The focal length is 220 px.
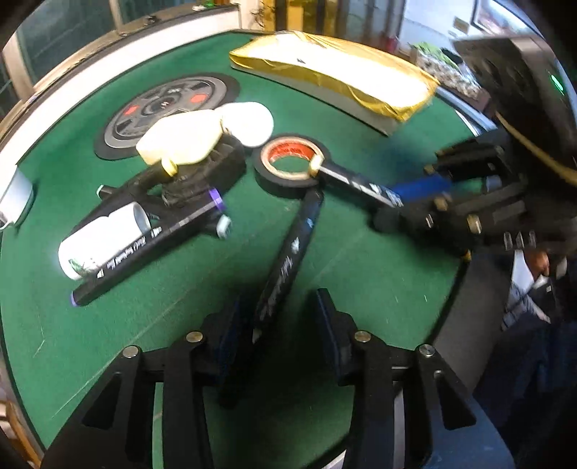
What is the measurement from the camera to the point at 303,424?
0.306ft

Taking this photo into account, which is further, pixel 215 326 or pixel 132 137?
pixel 132 137

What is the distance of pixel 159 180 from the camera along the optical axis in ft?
0.441

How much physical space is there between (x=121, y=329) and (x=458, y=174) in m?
0.264

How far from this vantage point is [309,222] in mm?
139

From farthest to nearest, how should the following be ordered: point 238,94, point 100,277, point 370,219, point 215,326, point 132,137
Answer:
point 238,94 → point 132,137 → point 370,219 → point 100,277 → point 215,326

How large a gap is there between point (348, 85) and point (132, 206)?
22.5cm

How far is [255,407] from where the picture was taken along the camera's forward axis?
9.9cm

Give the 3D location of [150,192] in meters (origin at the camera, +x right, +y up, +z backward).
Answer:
(-0.103, 0.037, -0.157)

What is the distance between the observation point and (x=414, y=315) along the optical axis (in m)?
0.121

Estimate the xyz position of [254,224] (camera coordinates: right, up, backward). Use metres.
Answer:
(-0.016, 0.009, -0.153)

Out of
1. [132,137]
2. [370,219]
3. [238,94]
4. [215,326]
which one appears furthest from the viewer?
[238,94]

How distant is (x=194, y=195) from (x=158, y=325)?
89mm

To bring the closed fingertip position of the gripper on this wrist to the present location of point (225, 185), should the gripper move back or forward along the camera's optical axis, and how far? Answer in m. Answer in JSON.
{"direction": "forward", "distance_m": 0.029}

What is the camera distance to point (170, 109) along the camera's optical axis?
233mm

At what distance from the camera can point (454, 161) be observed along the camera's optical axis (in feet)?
0.380

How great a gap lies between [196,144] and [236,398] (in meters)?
0.161

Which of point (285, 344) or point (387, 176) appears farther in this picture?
point (387, 176)

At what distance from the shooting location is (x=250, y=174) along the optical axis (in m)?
0.174

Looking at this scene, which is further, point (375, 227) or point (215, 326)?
point (375, 227)

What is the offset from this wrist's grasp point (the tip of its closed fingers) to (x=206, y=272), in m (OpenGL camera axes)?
(-0.046, 0.012, -0.006)

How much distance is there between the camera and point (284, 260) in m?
0.127

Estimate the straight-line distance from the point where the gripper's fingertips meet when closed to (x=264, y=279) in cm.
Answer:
1.2

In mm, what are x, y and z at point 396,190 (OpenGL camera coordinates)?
(86, 34, -141)

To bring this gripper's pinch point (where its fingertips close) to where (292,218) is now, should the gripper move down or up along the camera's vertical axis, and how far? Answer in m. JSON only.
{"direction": "up", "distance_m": 0.048}

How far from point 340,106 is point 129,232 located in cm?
24.2

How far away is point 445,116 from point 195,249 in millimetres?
402
